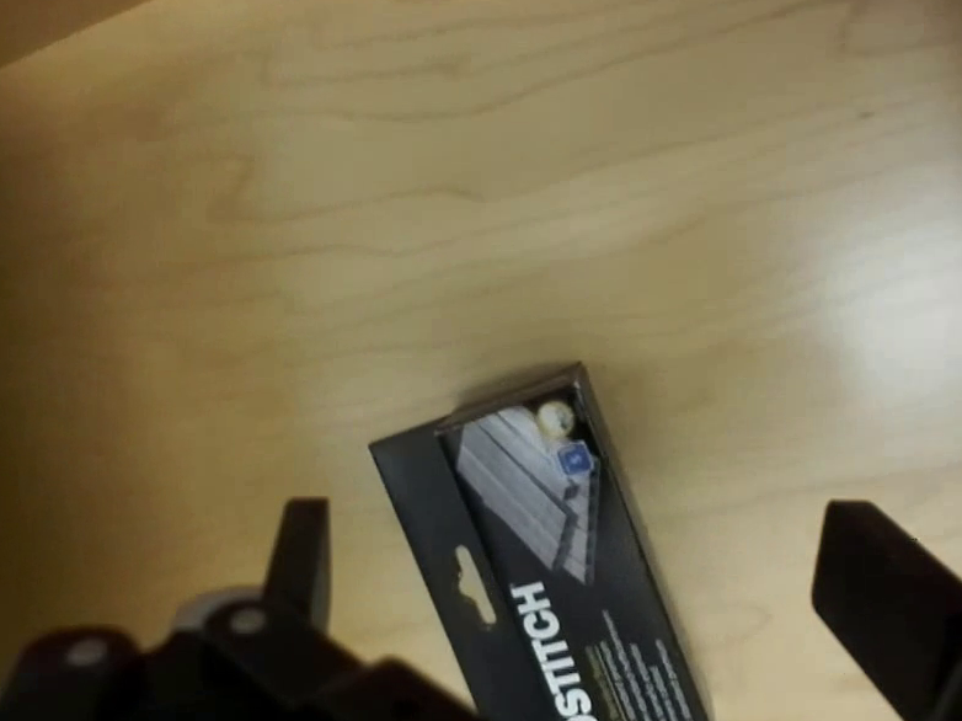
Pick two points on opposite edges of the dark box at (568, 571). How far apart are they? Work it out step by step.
Physical size ≈ 6.9 cm
Endpoints: (440, 618), (645, 544)
Size in pixels = sqrt((645 - 440)^2 + (618 - 544)^2) = 218 px
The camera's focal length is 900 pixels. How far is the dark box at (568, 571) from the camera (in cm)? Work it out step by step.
Distance from the camera = focal length * physical size / size in pixels = 900 * 6.9 / 218 = 28.5 cm
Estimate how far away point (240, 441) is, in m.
0.294
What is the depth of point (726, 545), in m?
0.264
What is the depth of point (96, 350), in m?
0.301
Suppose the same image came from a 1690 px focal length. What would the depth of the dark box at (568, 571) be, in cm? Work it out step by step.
Distance from the camera = focal length * physical size / size in pixels = 1690 * 6.9 / 218 = 53.5 cm
